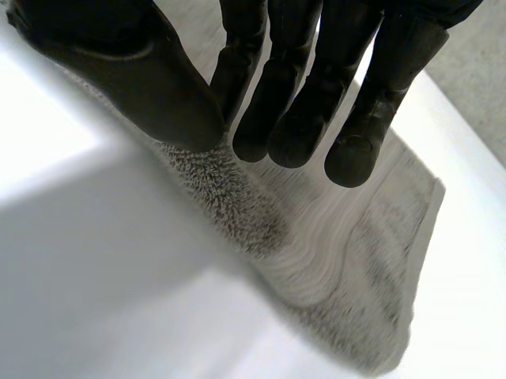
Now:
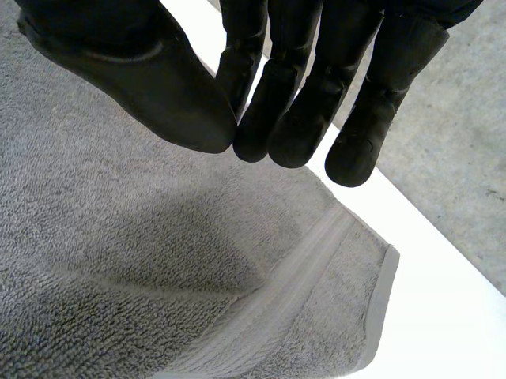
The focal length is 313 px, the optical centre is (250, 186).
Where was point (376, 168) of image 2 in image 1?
[426, 72]
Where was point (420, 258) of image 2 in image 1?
[458, 155]
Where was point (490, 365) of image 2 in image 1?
out of view
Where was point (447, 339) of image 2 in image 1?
[474, 217]
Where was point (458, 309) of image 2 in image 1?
[486, 199]
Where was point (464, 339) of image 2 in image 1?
[488, 220]
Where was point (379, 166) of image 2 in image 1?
[428, 71]
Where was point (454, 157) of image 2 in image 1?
out of view
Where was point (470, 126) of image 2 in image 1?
out of view
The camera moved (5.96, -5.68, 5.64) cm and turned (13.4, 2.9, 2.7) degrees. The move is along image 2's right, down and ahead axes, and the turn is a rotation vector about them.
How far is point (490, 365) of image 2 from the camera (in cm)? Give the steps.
Same point in image 1: out of view, so can't triangulate
Depth by eye ≈ 39.3 cm
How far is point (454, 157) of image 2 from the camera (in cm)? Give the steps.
Same point in image 1: out of view, so can't triangulate
Depth by eye ≈ 53.7 cm
